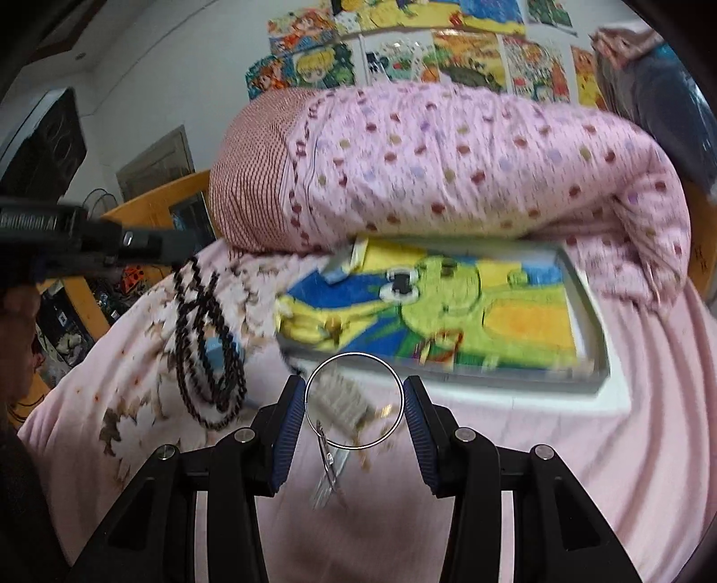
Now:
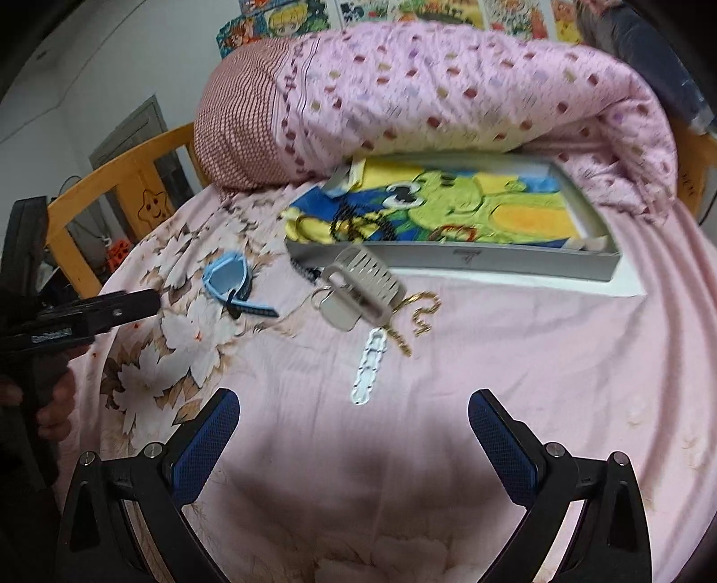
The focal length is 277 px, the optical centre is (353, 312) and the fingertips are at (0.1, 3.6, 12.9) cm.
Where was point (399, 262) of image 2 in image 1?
[378, 373]
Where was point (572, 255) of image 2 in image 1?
[554, 383]
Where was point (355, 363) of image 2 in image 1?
[318, 472]
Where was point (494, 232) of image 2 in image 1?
[483, 339]
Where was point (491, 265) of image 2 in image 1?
[472, 381]
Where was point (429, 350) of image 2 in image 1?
[388, 468]
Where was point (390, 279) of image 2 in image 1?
[360, 401]
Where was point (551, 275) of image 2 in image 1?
[535, 390]
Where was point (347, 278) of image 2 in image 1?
[319, 399]
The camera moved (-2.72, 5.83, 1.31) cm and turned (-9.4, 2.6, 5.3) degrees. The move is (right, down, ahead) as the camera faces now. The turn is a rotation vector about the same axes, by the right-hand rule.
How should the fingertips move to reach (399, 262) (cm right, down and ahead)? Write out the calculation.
In image 1: (378, 373)
Lens distortion: small
With the camera's turn undone = (378, 373) rotated by (9.4, -2.6, -5.3) degrees = (368, 325)
Disparity in y = 325 − 262 = 63 px
Pixels from centre = 325 − 312 = 13 px
Depth = (focal length × move down − pixels from centre × move ahead) / disparity = (277 × 5.83 − 13 × 1.31) / 63 = (1614.91 − 17.03) / 63 = 1597.88 / 63 = 25.4 cm
Right of the camera ≈ 4.3 cm
Down from the camera ≈ -4.7 cm
Offset = (right, down, depth) − fingertips = (4.3, -4.7, 25.4) − (0.1, 3.6, 12.9) = (4.2, -8.3, 12.5) cm
Between the fingers? no
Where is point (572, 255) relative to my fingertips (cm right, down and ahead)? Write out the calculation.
In image 1: (554, 383)
Lens distortion: too large to triangulate
Depth by eye ≈ 17.9 cm
Right of the camera ≈ 18.9 cm
Down from the camera ≈ -4.9 cm
Offset = (right, down, depth) − fingertips = (18.9, -4.9, 17.9) − (0.1, 3.6, 12.9) = (18.8, -8.5, 5.0) cm
Between the fingers? no
